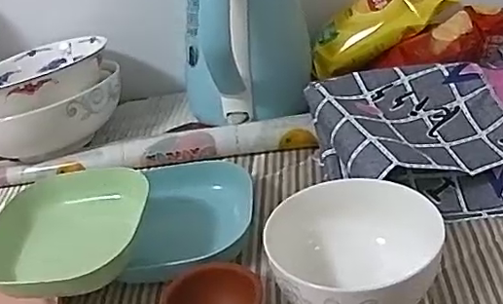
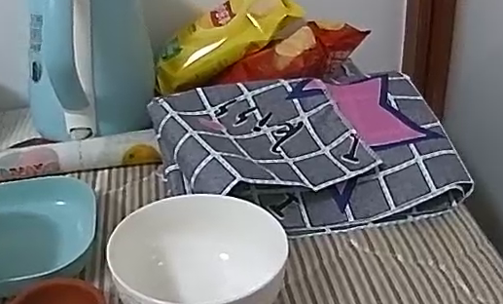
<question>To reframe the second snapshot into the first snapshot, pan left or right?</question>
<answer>left</answer>
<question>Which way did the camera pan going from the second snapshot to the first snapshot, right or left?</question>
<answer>left</answer>
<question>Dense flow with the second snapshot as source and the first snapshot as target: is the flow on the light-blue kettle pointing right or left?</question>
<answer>right</answer>
